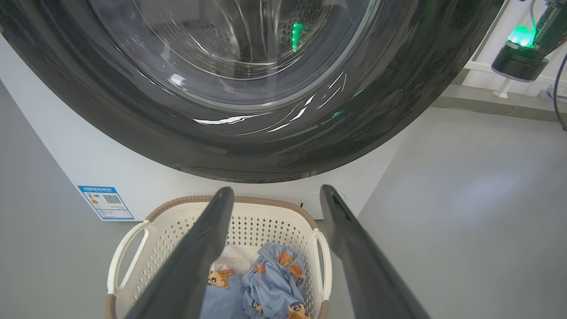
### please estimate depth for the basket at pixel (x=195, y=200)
15.2 inches

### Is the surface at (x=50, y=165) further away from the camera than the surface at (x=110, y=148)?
yep

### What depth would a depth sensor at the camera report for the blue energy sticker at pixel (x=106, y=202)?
16.0 inches

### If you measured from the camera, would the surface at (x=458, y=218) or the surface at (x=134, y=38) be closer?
the surface at (x=134, y=38)

